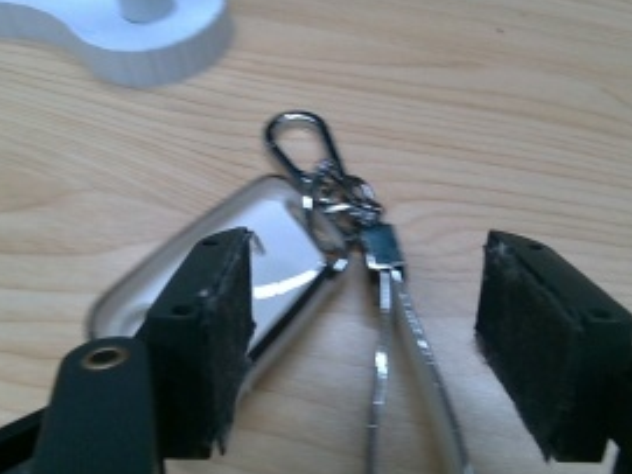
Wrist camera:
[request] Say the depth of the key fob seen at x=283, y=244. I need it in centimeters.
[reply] I'd estimate 13.3 centimeters.
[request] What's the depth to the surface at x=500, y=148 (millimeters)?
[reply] Roughly 167 millimeters.
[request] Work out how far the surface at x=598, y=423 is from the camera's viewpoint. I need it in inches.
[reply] That's 2.9 inches.
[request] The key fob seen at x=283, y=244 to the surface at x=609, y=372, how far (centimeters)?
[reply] About 8.2 centimeters apart.
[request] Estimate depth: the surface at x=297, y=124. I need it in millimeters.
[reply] Depth: 174 millimeters.
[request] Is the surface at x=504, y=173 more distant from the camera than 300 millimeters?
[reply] No.
